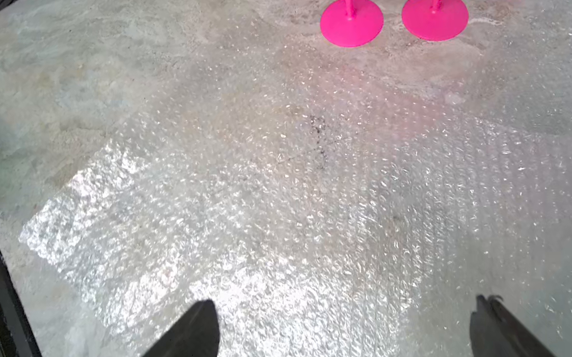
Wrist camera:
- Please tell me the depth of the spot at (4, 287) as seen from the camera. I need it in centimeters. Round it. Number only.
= 34
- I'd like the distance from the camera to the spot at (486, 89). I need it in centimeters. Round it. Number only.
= 30
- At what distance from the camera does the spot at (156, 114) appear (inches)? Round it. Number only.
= 15
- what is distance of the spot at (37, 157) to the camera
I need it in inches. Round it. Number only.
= 15
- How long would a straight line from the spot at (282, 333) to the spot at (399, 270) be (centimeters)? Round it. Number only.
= 10
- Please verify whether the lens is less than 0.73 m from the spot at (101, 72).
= Yes
